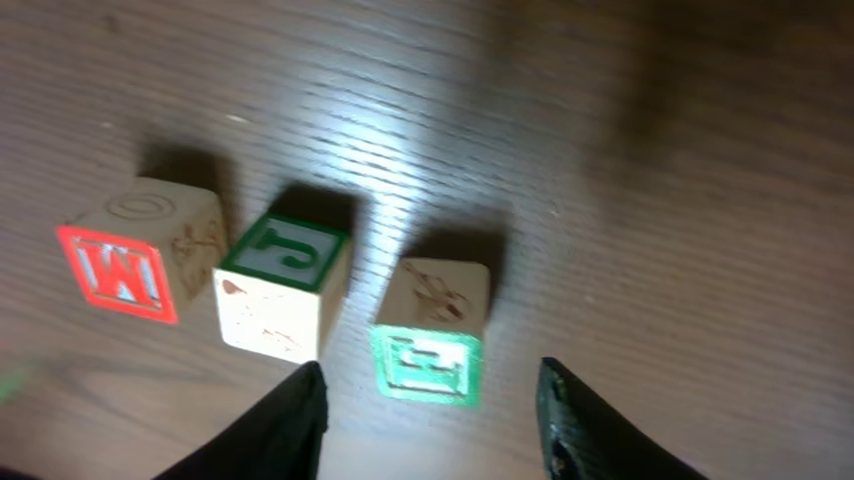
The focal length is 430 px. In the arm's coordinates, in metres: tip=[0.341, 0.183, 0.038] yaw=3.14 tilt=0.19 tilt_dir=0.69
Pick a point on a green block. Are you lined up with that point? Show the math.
Green block: pixel (429, 360)
Going straight down, the gripper lands at: (435, 324)
Gap right in the image ≈ -0.001 m
Gap up in the image ≈ -0.011 m
Image right, in the arm's axes = (cos(yaw), sin(yaw)) = (cos(3.14), sin(3.14)) = (-1.000, 0.002)
Image up, in the arm's axes = (-sin(yaw), cos(yaw)) = (-0.002, -1.000)
Move = gap right × image right + gap up × image up = -0.001 × (-1.000, 0.002) + (-0.011) × (-0.002, -1.000) = (0.001, 0.011) m
Target = tip + move = (0.341, 0.183) + (0.001, 0.011) = (0.342, 0.194) m
Length of the move = √(0.001² + 0.011²) = 0.011 m
Lined up (within 0.02 m)? 0.011 < 0.02, so yes
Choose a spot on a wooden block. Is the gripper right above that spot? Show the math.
Wooden block: pixel (283, 274)
Going straight down, the gripper lands at: (435, 324)
Gap right in the image ≈ -0.042 m
Gap up in the image ≈ 0.010 m
Image right, in the arm's axes = (cos(yaw), sin(yaw)) = (cos(3.14), sin(3.14)) = (-1.000, 0.002)
Image up, in the arm's axes = (-sin(yaw), cos(yaw)) = (-0.002, -1.000)
Move = gap right × image right + gap up × image up = -0.042 × (-1.000, 0.002) + 0.010 × (-0.002, -1.000) = (0.042, -0.010) m
Target = tip + move = (0.341, 0.183) + (0.042, -0.010) = (0.383, 0.173) m
Length of the move = √(0.042² + (-0.010)²) = 0.043 m
Lined up (within 0.02 m)? 0.043 ≥ 0.02, so no
